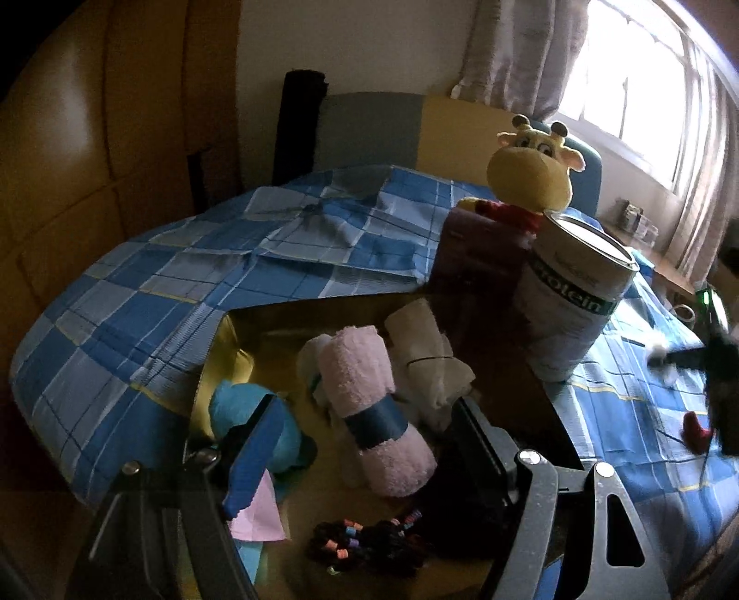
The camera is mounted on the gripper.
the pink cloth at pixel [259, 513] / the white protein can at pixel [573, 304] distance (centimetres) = 31.2
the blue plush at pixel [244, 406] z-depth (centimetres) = 17.1
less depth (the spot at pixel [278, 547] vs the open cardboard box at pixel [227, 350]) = spot at pixel [278, 547]
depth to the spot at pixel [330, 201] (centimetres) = 61.9
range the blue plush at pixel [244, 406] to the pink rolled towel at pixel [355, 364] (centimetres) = 8.1
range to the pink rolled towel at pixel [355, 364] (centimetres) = 18.7
